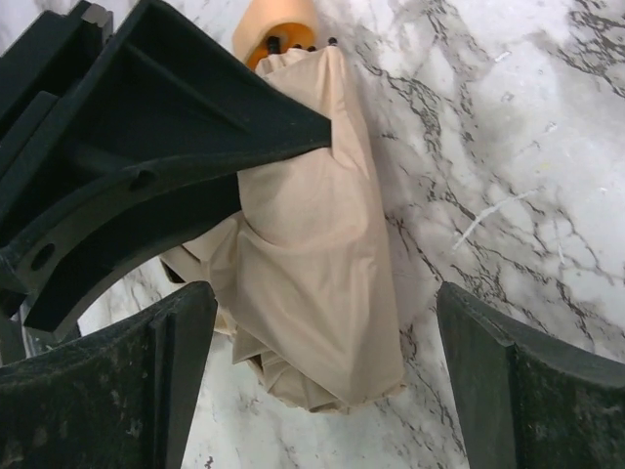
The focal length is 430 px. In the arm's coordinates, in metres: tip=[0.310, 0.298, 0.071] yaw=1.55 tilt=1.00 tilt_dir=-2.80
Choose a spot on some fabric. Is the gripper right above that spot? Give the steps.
Fabric: pixel (292, 261)
Where the gripper would land: (324, 290)
Offset right in the image ~ -0.011 m
Offset up in the image ~ 0.011 m
Image right, in the arm's axes = (cos(yaw), sin(yaw)) = (cos(1.55), sin(1.55)) = (0.021, 1.000)
Image up, in the arm's axes = (-sin(yaw), cos(yaw)) = (-1.000, 0.021)
Move = offset right * image right + offset up * image up = -0.011 * (0.021, 1.000) + 0.011 * (-1.000, 0.021) = (-0.011, -0.011) m
Goal = tip + move = (0.310, 0.298) + (-0.011, -0.011) = (0.299, 0.287) m
Length of the move = sqrt((-0.011)**2 + (-0.011)**2) = 0.016 m
Lined up (within 0.02 m)? 0.016 < 0.02, so yes
